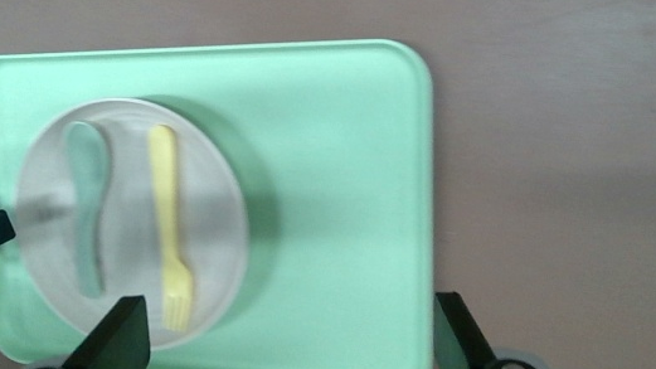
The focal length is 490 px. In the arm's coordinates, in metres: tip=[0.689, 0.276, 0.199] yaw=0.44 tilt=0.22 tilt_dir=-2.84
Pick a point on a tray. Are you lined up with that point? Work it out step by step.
Tray: at (334, 199)
Where the gripper would land: (365, 184)
Error right in the image ≈ -0.024 m
Error up in the image ≈ -0.013 m
Image right, in the arm's axes = (cos(yaw), sin(yaw)) = (cos(0.44), sin(0.44)) = (0.905, 0.426)
Image up, in the arm's axes = (-sin(yaw), cos(yaw)) = (-0.426, 0.905)
Move = error right · image right + error up · image up = -0.024 · (0.905, 0.426) + (-0.013) · (-0.426, 0.905) = (-0.016, -0.022) m
New position = tip + move = (0.689, 0.276) + (-0.016, -0.022) = (0.673, 0.254) m
Distance to move = √((-0.016)² + (-0.022)²) = 0.027 m
Lined up (within 0.02 m)? 0.027 ≥ 0.02, so no
